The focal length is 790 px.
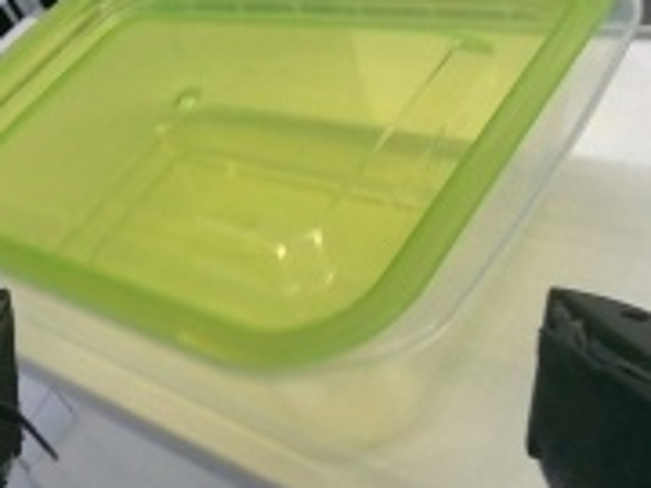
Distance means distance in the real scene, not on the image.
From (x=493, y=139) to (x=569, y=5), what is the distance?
4.2cm

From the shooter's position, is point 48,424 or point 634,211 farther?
point 48,424

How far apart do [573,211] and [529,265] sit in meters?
0.018

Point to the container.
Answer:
[258,135]

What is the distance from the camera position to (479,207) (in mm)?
120

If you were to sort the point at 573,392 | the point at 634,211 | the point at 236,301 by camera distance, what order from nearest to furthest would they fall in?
the point at 573,392, the point at 236,301, the point at 634,211

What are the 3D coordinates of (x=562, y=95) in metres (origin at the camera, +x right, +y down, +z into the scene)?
(0.038, -0.024, 0.137)

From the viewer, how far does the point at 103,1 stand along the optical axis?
229 mm

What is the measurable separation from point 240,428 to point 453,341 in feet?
0.155

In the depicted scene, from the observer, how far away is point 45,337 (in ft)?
0.652

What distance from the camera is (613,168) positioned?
0.187m

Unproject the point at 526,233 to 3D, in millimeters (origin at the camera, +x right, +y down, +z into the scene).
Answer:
(43, -2, 180)

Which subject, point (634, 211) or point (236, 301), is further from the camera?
point (634, 211)

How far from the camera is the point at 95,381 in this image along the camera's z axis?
182mm

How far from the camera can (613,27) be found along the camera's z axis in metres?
0.147

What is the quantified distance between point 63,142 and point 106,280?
0.077m

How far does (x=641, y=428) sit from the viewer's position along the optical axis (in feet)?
0.268

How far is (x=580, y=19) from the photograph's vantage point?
14.6 centimetres
